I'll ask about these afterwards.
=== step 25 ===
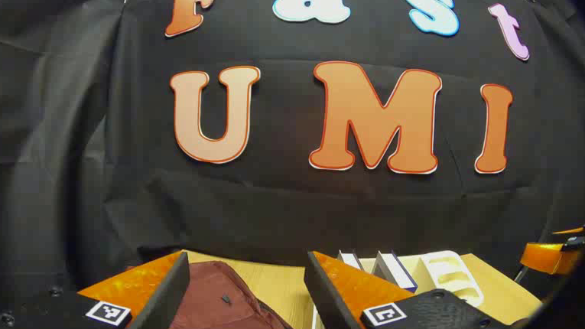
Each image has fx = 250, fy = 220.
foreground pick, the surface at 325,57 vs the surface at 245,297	the surface at 245,297
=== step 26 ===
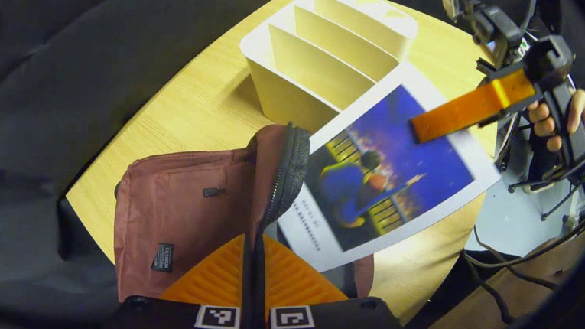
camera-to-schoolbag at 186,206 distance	31.4 centimeters
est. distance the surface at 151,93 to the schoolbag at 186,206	35.5 centimeters
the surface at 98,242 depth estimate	36.1 centimeters
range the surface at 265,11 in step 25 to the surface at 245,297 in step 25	85.8 centimeters
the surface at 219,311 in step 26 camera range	7.0 centimeters
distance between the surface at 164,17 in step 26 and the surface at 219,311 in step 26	51.2 centimeters
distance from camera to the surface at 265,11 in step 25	59.2 centimeters
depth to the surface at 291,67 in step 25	62.4 centimeters
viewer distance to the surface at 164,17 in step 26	34.0 centimeters
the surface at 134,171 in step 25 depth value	69.5 centimeters
